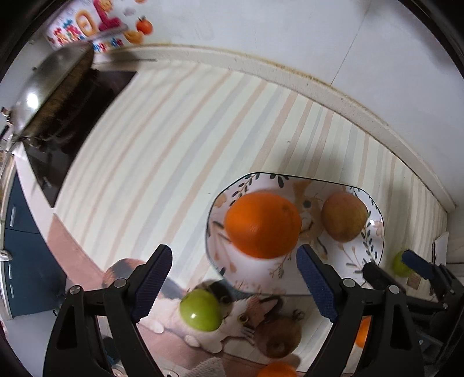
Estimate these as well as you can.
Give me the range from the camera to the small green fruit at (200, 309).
It's roughly 17.6 cm from the lens.

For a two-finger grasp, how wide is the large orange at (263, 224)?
Just about 7.9 cm.

